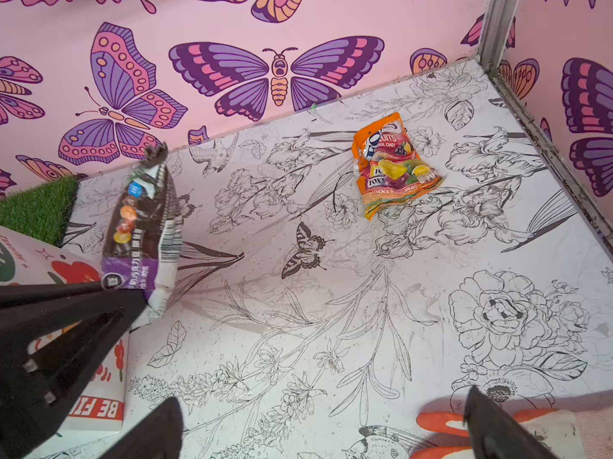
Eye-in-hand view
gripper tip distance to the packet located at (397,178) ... 14.2 inches
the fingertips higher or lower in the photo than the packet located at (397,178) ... lower
